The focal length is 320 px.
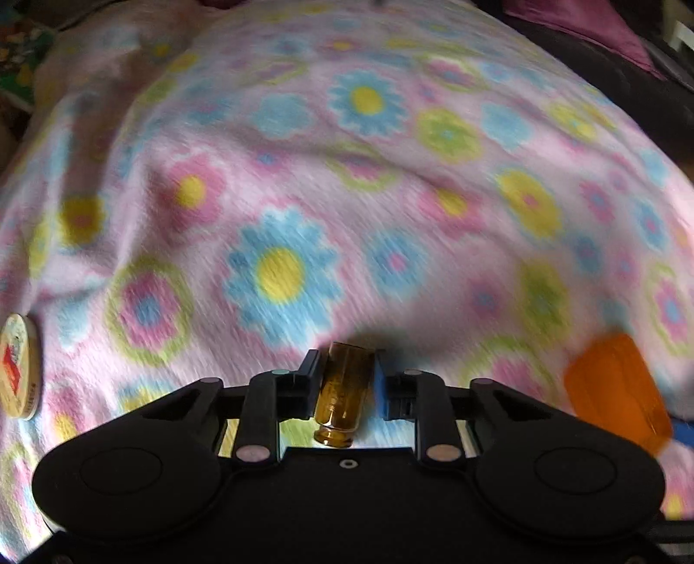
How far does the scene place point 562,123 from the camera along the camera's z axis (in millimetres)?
230

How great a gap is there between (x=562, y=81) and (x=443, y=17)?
0.738 ft

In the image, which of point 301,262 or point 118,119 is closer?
point 301,262

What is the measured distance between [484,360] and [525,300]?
47 mm

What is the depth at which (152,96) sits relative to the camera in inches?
9.81

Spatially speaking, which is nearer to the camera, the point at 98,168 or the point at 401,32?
the point at 98,168

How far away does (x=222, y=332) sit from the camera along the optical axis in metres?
0.15

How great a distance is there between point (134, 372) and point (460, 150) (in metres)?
0.25

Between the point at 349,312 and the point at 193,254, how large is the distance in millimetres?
89

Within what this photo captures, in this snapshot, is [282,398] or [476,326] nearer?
[282,398]

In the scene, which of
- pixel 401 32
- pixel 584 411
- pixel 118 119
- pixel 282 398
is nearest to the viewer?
pixel 282 398

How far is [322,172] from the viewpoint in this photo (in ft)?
0.58

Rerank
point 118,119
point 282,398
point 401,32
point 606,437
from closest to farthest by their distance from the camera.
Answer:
point 606,437 < point 282,398 < point 118,119 < point 401,32

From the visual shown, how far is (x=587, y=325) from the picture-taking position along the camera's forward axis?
6.72 inches

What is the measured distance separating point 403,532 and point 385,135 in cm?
22.4

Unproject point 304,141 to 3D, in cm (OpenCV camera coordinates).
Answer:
(-2.9, -9.2, 19.4)

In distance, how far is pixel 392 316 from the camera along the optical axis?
0.539 feet

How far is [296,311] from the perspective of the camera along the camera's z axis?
0.526 feet

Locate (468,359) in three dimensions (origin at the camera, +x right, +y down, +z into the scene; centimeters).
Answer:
(6.4, 4.1, 16.2)

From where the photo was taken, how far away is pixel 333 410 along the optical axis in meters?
0.13

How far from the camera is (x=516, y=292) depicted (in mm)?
176

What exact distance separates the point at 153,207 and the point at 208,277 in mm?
61

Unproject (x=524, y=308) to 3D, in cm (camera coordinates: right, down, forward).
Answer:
(10.5, 1.5, 17.4)
